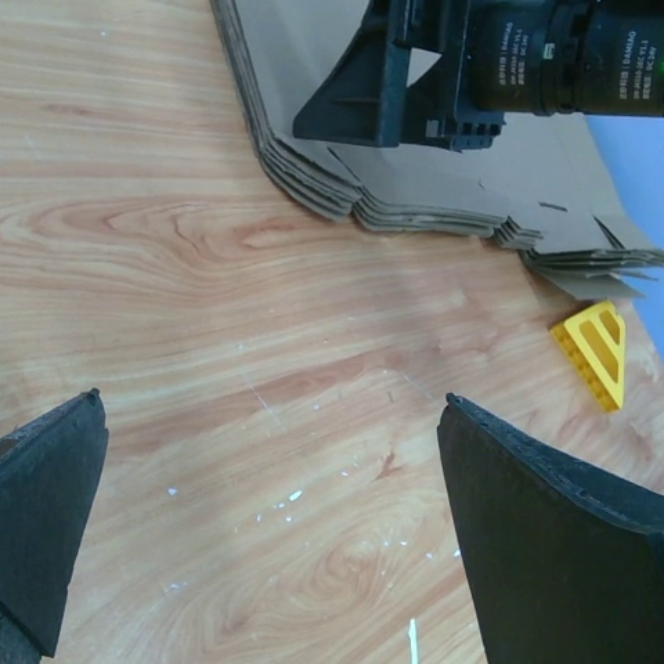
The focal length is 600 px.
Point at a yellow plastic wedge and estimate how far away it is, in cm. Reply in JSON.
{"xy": [596, 353], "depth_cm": 56.1}
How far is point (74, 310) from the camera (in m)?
0.274
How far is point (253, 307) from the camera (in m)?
0.340
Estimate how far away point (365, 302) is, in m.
0.402
